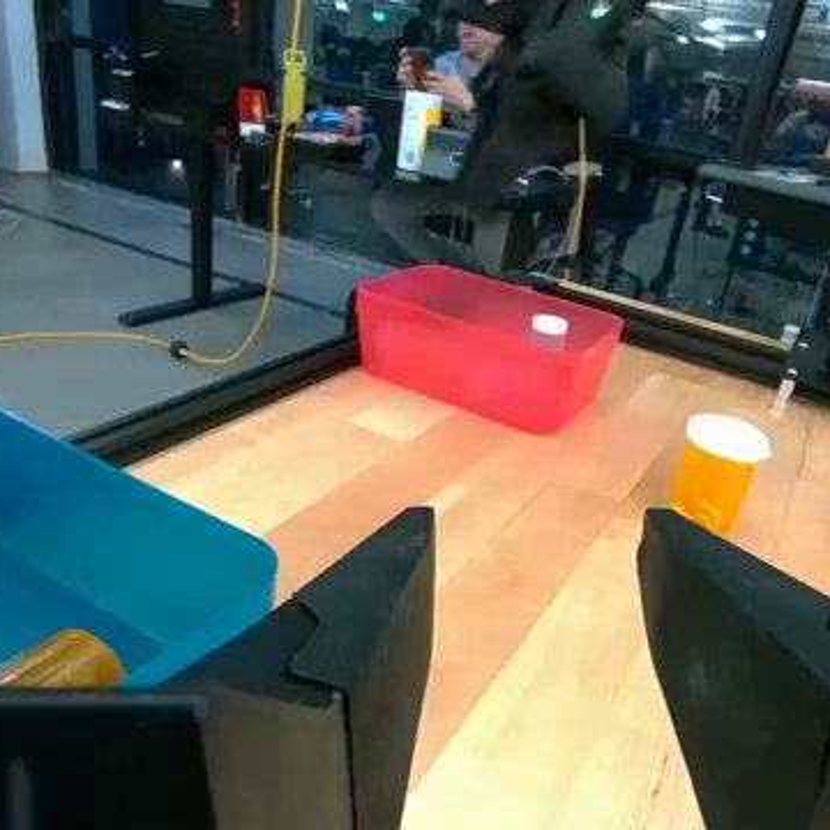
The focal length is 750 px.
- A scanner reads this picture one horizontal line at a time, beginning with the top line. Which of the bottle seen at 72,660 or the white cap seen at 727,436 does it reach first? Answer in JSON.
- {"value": "the white cap"}
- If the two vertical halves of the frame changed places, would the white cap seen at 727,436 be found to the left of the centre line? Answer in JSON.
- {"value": "yes"}
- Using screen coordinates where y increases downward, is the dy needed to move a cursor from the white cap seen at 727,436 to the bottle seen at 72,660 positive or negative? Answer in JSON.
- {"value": "positive"}
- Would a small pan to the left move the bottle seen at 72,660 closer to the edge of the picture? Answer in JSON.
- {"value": "no"}
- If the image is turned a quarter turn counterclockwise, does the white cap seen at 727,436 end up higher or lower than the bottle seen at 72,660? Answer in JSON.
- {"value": "higher"}
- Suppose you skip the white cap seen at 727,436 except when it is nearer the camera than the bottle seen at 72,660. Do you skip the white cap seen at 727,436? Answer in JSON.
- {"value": "yes"}
